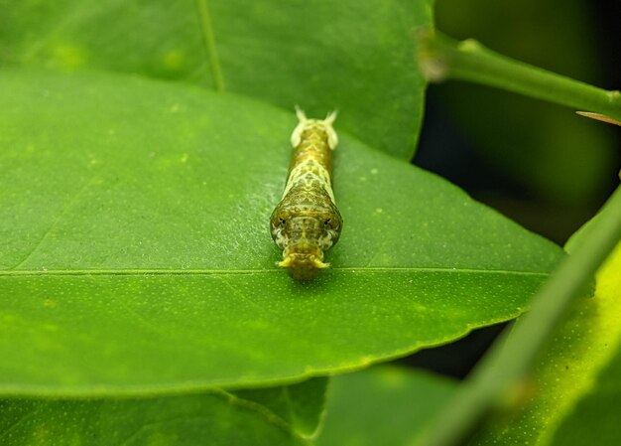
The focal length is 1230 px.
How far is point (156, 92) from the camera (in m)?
0.157
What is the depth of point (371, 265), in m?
0.135
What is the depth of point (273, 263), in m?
0.135
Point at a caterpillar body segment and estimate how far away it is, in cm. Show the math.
Location: (308, 200)
Edge pixels: (300, 279), (315, 120)
Apparent size = sqrt((315 - 300)^2 + (279 - 120)^2) = 160 px
True size: about 1.8 cm
Depth = focal length * true size / apparent size = 1230 * 1.8 / 160 = 13.8 cm
